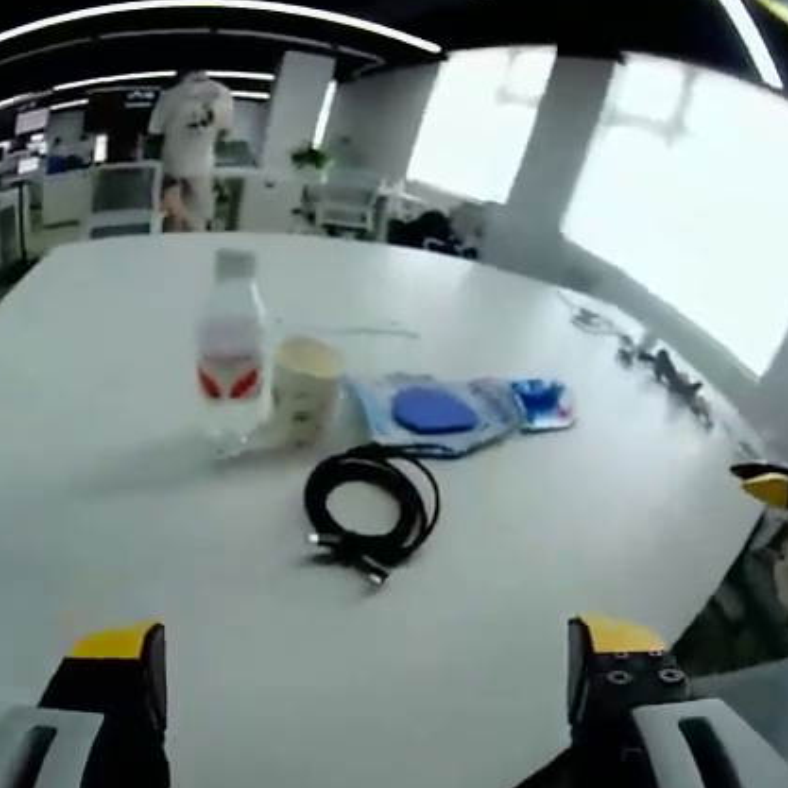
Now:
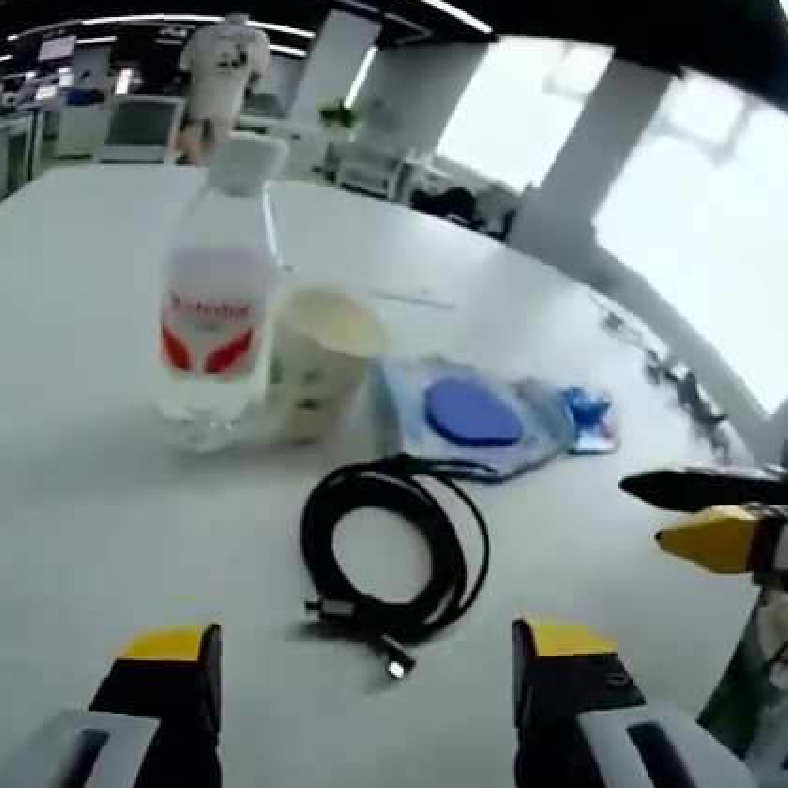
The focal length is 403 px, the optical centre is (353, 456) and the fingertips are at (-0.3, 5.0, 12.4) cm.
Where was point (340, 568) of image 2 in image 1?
[333, 518]
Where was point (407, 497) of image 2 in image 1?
[381, 473]
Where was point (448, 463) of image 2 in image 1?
[413, 447]
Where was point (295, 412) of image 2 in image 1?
[294, 424]
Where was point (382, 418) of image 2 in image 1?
[357, 420]
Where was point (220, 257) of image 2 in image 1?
[233, 326]
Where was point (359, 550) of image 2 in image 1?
[347, 507]
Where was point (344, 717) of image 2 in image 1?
[340, 616]
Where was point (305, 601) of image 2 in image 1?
[309, 541]
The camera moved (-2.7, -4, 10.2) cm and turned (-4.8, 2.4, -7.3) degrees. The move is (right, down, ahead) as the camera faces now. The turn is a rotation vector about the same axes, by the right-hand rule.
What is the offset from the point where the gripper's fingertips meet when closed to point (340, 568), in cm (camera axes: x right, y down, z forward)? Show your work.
Match in image 1: (333, 518)
Lens distortion: small
With the camera's turn undone = (333, 518) rotated by (4.8, -2.4, 7.3) degrees = (311, 480)
Disparity in y = 480 − 568 = -88 px
Pixels from centre = 480 − 456 = 24 px
Depth = (focal length × move down − pixels from centre × move ahead) ÷ disparity = (403 × (-4) − 24 × 10.2) ÷ (-88) = (-1612 − 244.8) ÷ (-88) = -1856.8 ÷ (-88) = 21.1 cm
Right of the camera = (x − centre x) × depth ÷ focal length = (340 − 353) × 21.1 ÷ 403 = -0.7 cm
Down from the camera = (y − centre y) × depth ÷ focal length = (568 − 456) × 21.1 ÷ 403 = 5.9 cm
Offset = (right, down, depth) − fingertips = (-0.7, 5.9, 21.1) − (-0.3, 5.0, 12.4) = (-0.4, 0.9, 8.7) cm
Would closing now pinch that exact spot? no
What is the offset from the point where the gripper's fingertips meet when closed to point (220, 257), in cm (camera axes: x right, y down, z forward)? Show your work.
Match in image 1: (233, 326)
Lens distortion: too large to triangulate
Estimated depth ≈ 14.8 cm
Right of the camera ≈ -5.6 cm
Down from the camera ≈ -8.4 cm
Offset = (right, down, depth) − fingertips = (-5.6, -8.4, 14.8) − (-0.3, 5.0, 12.4) = (-5.3, -13.4, 2.4) cm
Would closing now pinch that exact spot? no
